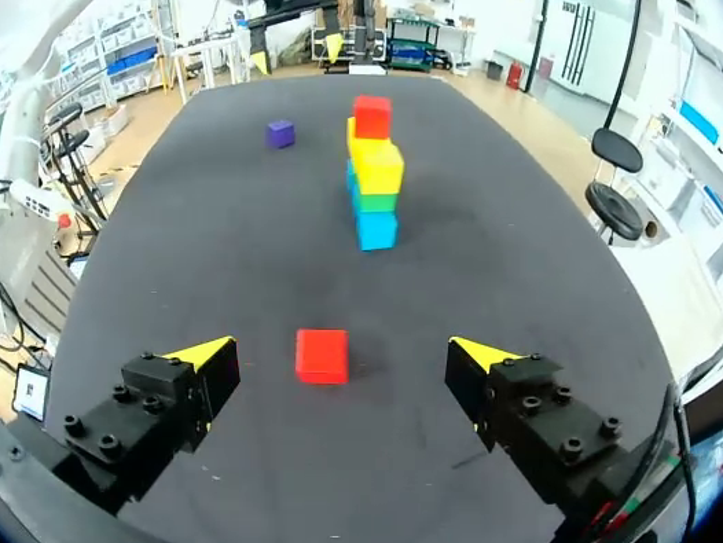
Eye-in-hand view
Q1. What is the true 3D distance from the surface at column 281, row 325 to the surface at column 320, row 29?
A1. That's roughly 3871mm.

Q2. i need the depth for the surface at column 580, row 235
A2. 309mm or so.

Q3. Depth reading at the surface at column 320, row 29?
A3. That's 2630mm.

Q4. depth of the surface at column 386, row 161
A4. The camera is 212mm from the surface at column 386, row 161.

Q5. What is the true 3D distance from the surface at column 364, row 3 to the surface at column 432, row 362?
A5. Just about 2722mm.

